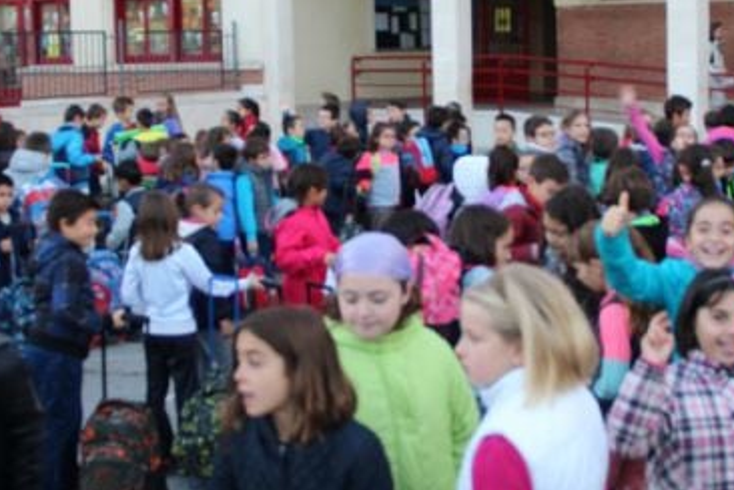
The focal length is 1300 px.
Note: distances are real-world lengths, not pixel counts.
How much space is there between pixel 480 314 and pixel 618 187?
3.65 m

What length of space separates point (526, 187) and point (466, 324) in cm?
518

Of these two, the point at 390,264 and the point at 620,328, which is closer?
the point at 390,264

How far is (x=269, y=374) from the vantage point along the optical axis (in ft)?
11.1

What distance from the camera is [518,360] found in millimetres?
3400

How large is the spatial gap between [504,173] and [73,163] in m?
6.49

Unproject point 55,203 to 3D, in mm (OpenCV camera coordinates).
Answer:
(-1547, -209, 6545)

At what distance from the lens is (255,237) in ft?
33.7

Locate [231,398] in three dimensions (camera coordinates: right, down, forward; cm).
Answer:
(-37, 42, 365)

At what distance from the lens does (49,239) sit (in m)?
6.58

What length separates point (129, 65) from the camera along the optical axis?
2464 centimetres

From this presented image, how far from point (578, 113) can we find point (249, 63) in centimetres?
1187

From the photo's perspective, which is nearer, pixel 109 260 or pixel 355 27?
pixel 109 260

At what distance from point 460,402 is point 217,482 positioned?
0.81 m

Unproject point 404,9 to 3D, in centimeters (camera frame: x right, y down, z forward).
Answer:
(73, -462, 2518)

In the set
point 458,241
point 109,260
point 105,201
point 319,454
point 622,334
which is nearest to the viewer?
point 319,454

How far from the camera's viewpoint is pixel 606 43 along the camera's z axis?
22336mm

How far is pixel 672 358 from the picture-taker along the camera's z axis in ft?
14.6

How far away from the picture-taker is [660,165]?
1089 cm

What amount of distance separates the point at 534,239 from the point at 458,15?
13.8 metres

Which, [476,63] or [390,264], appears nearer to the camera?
[390,264]

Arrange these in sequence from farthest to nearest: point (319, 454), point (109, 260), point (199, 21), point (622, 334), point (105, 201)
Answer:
point (199, 21) → point (105, 201) → point (109, 260) → point (622, 334) → point (319, 454)

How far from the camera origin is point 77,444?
22.5 ft
